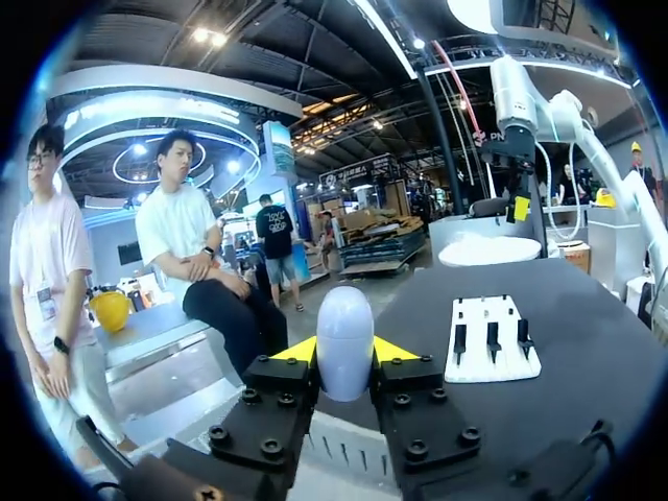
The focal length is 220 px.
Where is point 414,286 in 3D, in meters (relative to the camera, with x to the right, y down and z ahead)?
(0.239, 0.105, 0.711)

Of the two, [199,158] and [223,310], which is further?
[199,158]

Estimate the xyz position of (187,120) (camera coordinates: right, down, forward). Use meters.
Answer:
(-2.200, -1.895, 2.052)

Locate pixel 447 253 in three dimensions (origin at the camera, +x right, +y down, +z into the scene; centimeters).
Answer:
(59.8, -1.3, 117.6)

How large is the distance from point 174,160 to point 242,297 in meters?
0.686

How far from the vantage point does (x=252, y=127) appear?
123.11 inches

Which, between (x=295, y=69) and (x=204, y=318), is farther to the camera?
(x=295, y=69)

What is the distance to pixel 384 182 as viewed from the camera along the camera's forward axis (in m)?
5.402

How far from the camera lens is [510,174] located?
0.298m

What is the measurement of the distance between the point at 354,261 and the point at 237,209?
10.106ft

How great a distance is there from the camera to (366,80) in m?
3.751

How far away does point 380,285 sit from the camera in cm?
284.7

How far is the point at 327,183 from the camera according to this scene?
6.013m

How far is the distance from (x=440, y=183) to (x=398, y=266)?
389.5 cm

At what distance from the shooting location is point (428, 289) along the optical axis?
0.653m

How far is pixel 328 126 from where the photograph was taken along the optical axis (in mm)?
5208

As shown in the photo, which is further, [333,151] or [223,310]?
[333,151]

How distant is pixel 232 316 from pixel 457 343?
67.7cm

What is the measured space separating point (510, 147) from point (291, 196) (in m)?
3.810

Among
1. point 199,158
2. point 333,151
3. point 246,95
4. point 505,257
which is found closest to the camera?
point 505,257

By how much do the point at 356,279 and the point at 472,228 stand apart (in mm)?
2206

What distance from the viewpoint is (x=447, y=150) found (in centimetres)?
245.6

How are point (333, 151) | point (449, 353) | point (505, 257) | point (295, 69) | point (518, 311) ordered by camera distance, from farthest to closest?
point (333, 151) > point (295, 69) > point (505, 257) > point (518, 311) > point (449, 353)
